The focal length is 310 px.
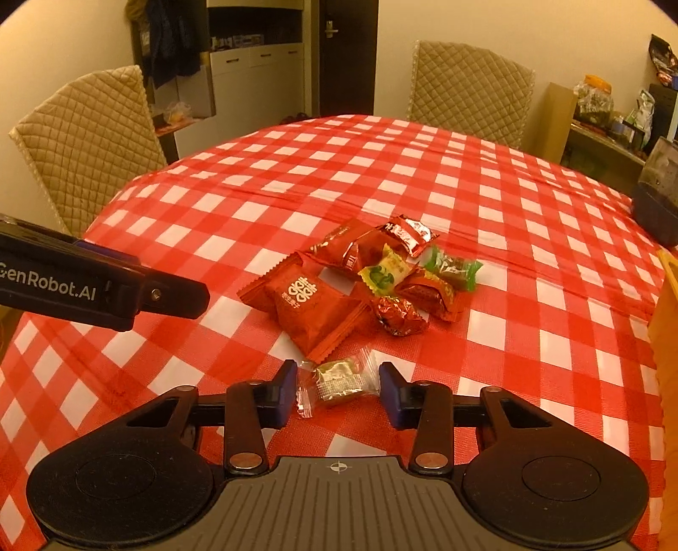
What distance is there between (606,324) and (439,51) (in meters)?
1.055

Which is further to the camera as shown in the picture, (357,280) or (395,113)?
(395,113)

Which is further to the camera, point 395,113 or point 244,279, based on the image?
point 395,113

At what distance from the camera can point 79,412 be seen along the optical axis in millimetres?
141

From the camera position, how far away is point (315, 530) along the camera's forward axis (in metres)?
0.040

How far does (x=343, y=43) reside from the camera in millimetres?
2324

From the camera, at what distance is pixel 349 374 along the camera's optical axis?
0.492 ft

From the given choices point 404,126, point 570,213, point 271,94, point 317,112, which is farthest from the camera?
point 317,112

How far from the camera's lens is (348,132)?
1.551ft

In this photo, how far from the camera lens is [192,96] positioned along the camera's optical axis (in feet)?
5.767

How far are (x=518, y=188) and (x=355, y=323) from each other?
1.055ft

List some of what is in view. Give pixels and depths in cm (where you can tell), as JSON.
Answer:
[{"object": "checked tablecloth", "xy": [382, 178], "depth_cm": 34.3}, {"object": "clear-wrapped candy", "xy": [339, 382]}, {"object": "big red packet", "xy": [309, 310], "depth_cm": 17.8}]

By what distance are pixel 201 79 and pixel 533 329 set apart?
7.716ft

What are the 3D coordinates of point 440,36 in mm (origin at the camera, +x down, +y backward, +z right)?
(-1026, -911, 413)

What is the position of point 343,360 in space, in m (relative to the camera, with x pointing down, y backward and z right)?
(0.034, -0.157, 0.003)

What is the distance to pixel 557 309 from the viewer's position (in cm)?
20.6

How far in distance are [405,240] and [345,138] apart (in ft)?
0.910

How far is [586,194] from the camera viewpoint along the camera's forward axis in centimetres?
37.2
